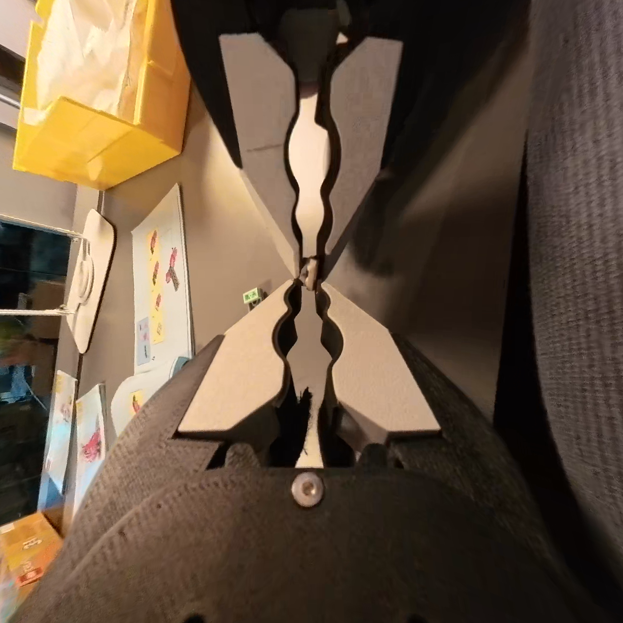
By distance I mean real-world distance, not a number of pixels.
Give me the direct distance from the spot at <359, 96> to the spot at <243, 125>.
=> 5 centimetres
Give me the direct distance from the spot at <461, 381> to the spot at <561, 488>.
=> 5 centimetres
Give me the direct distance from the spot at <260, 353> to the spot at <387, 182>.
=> 13 centimetres
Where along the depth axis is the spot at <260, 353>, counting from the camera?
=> 9 centimetres
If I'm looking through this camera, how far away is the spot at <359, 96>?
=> 10 centimetres
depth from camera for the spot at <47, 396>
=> 232 centimetres
